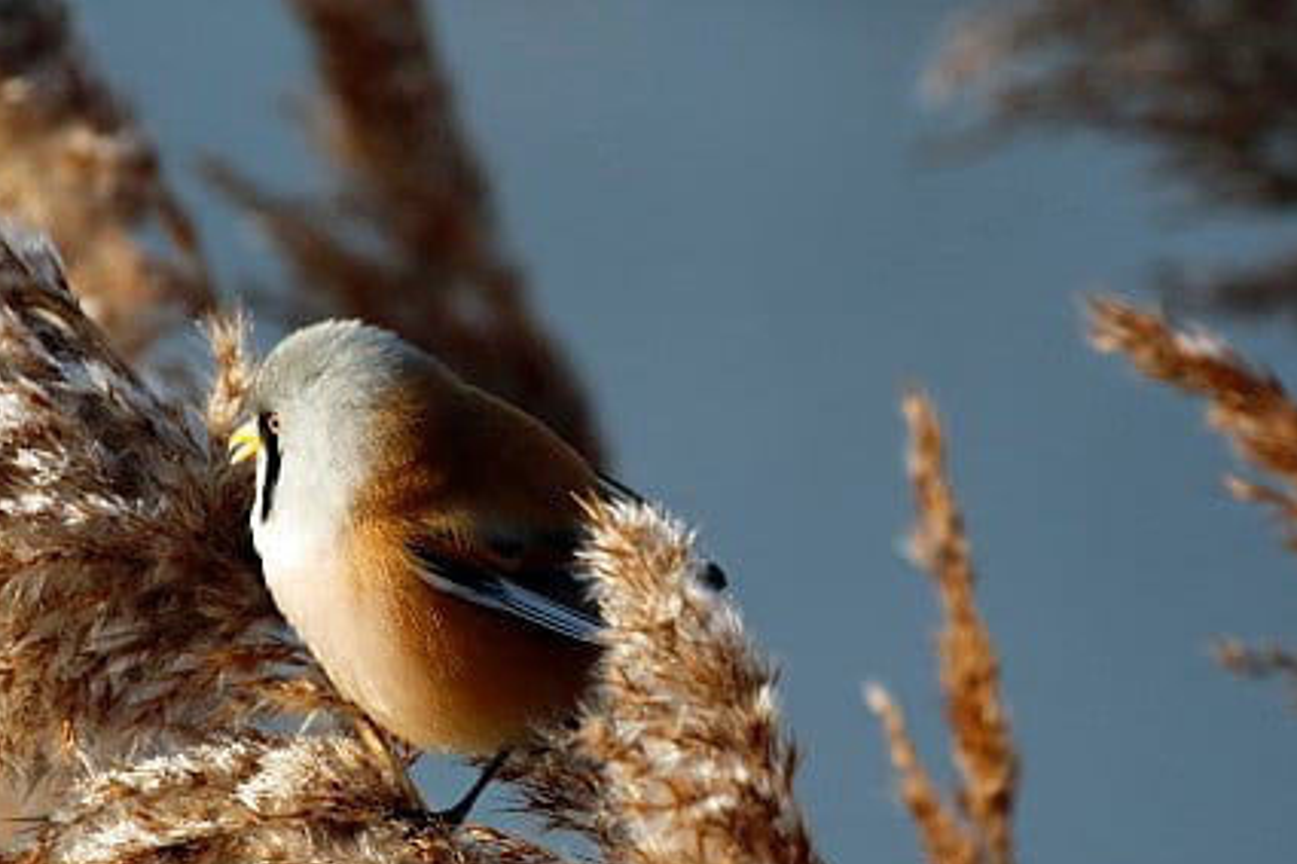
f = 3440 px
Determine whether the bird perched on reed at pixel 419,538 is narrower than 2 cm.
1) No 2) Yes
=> 1
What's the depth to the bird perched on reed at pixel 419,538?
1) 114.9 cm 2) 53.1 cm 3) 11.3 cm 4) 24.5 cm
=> 2
